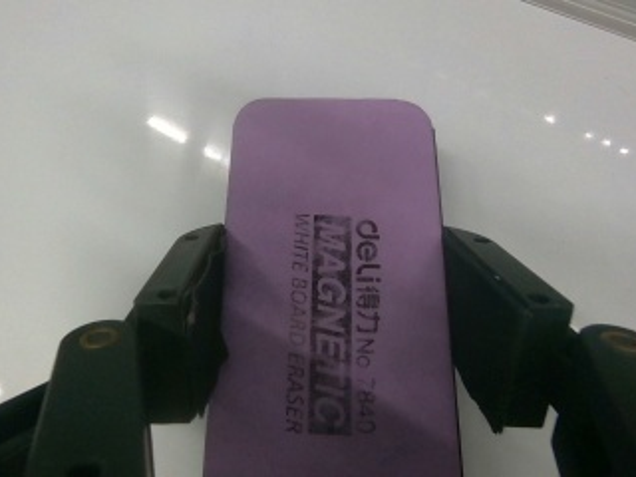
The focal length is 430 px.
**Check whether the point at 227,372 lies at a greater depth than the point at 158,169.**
no

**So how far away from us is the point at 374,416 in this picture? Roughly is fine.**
around 80 mm

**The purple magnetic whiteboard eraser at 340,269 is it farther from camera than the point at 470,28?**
no

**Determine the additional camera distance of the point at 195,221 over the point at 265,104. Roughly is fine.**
around 29 mm

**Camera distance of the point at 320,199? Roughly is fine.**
around 92 mm

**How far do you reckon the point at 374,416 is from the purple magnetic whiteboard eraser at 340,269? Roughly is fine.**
around 28 mm

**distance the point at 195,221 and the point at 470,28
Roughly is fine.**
around 117 mm

